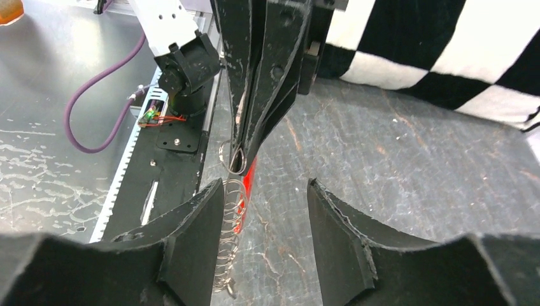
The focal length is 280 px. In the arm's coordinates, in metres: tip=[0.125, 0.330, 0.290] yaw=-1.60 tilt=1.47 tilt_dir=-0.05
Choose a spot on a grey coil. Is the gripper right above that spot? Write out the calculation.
Grey coil: pixel (233, 185)
Going straight down, the gripper lands at: (233, 275)
Offset right in the image ≈ -0.017 m
Offset up in the image ≈ 0.019 m
Image right, in the arm's axes = (cos(yaw), sin(yaw)) = (cos(-1.60), sin(-1.60)) = (-0.029, -1.000)
Image up, in the arm's axes = (-sin(yaw), cos(yaw)) = (1.000, -0.029)
Move = offset right · image right + offset up · image up = -0.017 · (-0.029, -1.000) + 0.019 · (1.000, -0.029) = (0.019, 0.016) m
Target = tip + move = (0.125, 0.330) + (0.019, 0.016) = (0.144, 0.346) m
Distance to move = √(0.019² + 0.016²) = 0.025 m
Lined up (within 0.02 m)? 0.025 ≥ 0.02, so no
